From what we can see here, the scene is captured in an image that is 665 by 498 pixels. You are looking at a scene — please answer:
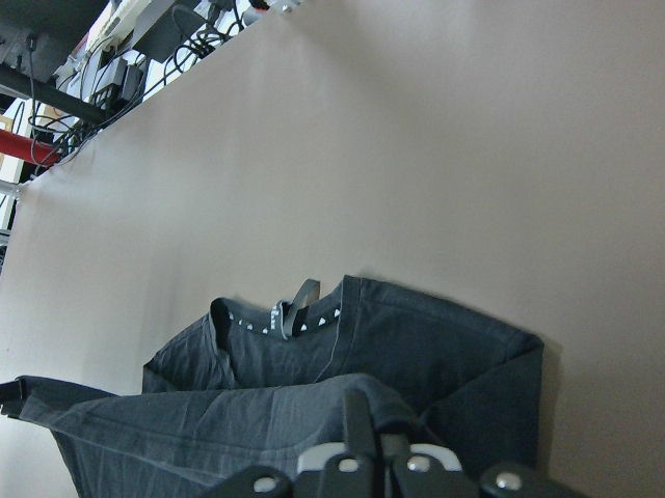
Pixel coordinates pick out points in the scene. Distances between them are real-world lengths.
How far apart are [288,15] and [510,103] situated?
393 mm

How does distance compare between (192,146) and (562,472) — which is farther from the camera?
(192,146)

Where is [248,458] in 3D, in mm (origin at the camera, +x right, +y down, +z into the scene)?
(-54, 135, 306)

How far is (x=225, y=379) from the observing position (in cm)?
44.0

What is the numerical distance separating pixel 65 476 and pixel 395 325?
1.861 feet

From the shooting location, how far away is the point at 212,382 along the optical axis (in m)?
0.45

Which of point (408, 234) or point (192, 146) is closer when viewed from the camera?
point (408, 234)

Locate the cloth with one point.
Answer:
(208, 425)

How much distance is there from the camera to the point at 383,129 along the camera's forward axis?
0.41m

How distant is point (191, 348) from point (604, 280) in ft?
1.26

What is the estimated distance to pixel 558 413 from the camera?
24.8 cm

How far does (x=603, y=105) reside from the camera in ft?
0.96

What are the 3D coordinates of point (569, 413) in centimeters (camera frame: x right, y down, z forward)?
(12.0, 8.5, 24.5)

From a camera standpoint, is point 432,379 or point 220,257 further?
point 220,257

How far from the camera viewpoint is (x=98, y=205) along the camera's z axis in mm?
929

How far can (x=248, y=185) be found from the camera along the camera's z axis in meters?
0.54

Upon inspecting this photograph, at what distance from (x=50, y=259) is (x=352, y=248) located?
2.985 ft

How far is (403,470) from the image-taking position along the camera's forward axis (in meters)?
0.11
